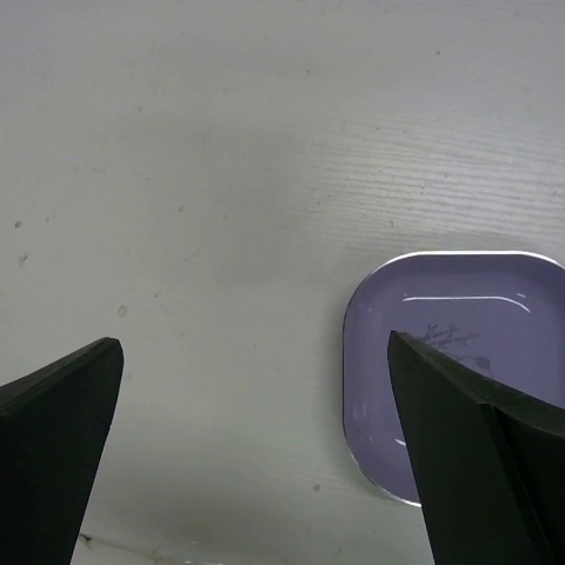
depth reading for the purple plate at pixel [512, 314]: 282 millimetres
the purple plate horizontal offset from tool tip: Right by 153 millimetres
